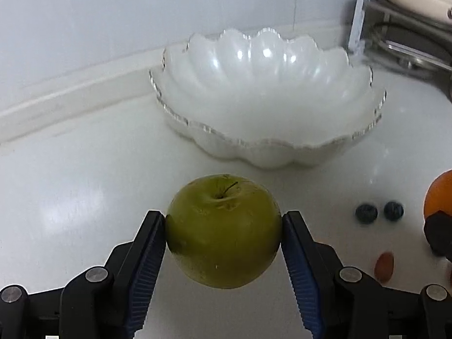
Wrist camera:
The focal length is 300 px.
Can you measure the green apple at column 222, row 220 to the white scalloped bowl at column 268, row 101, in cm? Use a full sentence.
The actual distance between the green apple at column 222, row 220 and the white scalloped bowl at column 268, row 101 is close to 33.1 centimetres.

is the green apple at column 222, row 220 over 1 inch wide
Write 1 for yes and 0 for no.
1

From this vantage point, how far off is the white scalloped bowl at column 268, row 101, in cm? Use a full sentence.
The white scalloped bowl at column 268, row 101 lies at roughly 41.5 centimetres from the camera.

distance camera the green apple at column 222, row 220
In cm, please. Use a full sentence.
Relative to the camera, the green apple at column 222, row 220 sits at a depth of 10.2 centimetres.

